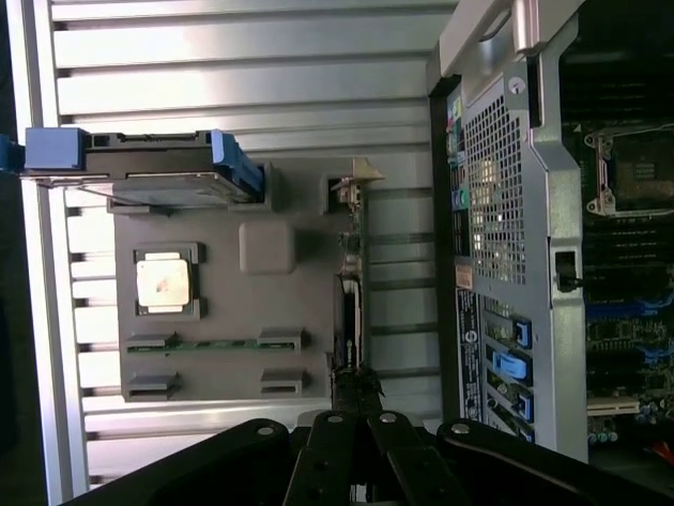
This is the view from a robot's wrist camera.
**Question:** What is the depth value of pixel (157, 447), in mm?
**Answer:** 372 mm from the camera.

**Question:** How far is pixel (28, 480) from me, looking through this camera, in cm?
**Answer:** Pixel (28, 480) sits about 123.4 cm away.

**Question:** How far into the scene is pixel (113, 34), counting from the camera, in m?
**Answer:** About 0.362 m.

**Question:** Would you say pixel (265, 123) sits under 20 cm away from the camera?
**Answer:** no

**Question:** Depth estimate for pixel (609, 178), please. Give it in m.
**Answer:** Maybe 0.352 m.

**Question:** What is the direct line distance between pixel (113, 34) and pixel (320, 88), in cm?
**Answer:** It comes to 18.5 cm.

